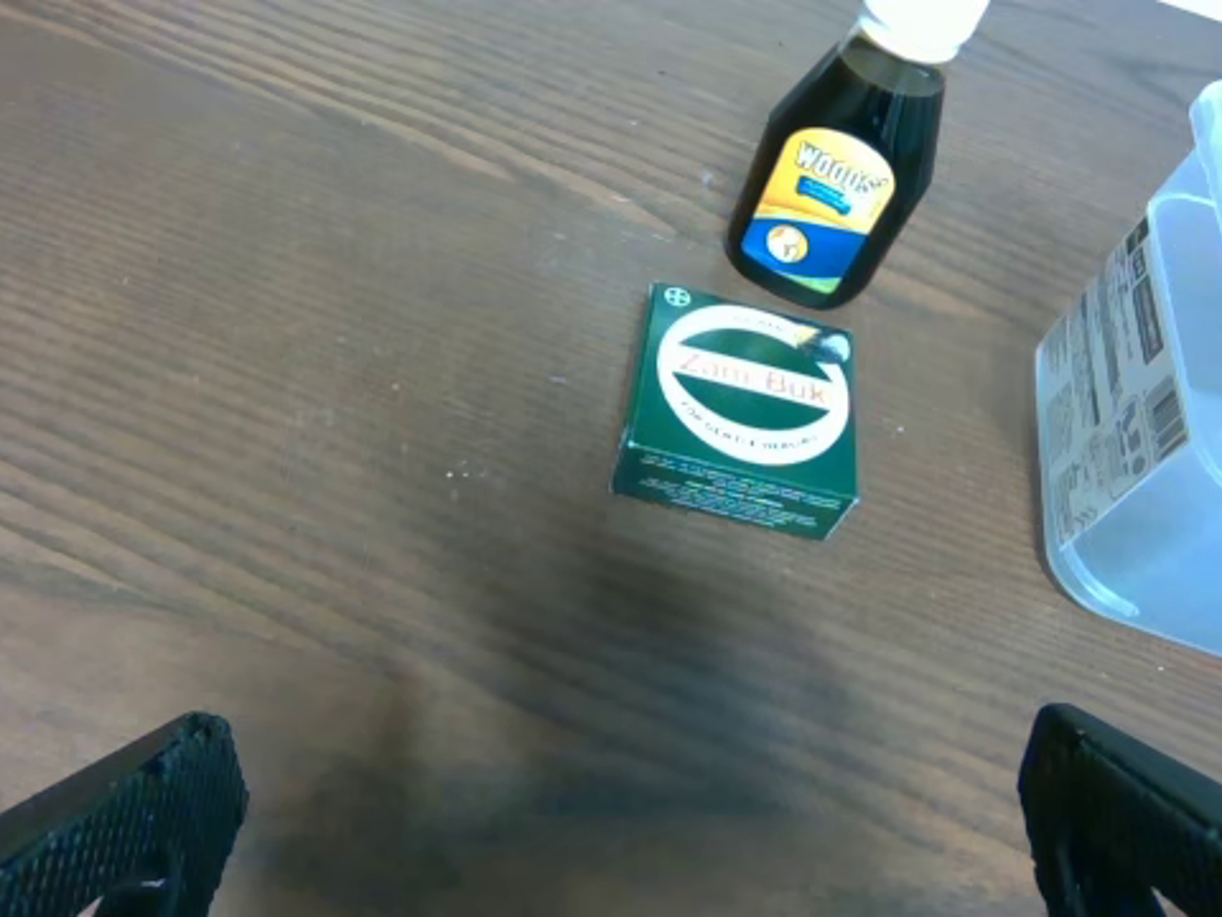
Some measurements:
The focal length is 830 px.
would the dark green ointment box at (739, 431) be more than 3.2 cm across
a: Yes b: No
a
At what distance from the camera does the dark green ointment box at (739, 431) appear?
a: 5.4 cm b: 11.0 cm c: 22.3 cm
c
